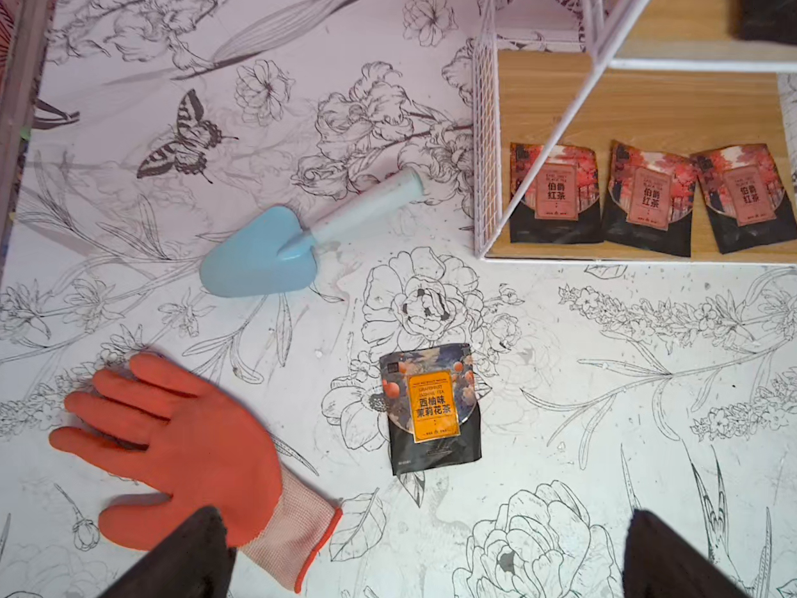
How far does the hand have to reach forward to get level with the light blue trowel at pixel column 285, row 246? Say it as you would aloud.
Twenty-eight centimetres

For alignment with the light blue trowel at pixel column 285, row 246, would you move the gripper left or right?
Left

